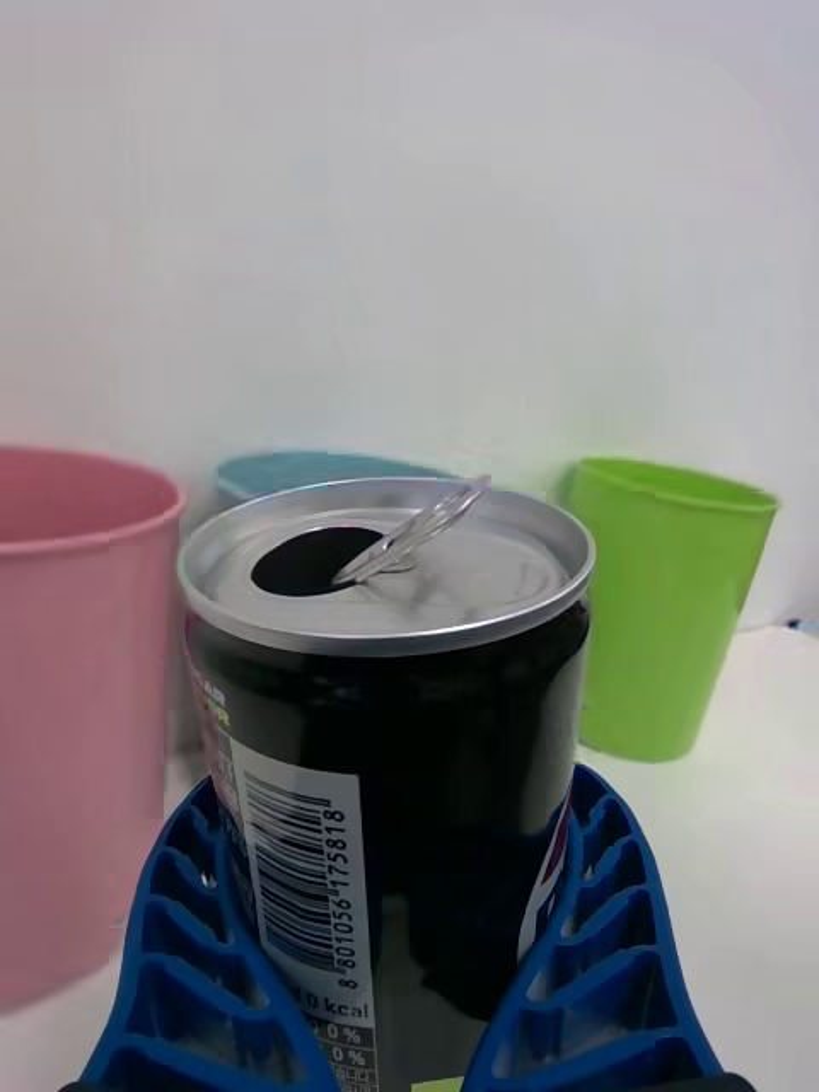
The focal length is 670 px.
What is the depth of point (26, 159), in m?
0.33
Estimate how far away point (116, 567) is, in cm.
25.7
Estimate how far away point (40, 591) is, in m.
0.24
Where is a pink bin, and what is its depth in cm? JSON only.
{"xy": [86, 570], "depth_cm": 24.7}
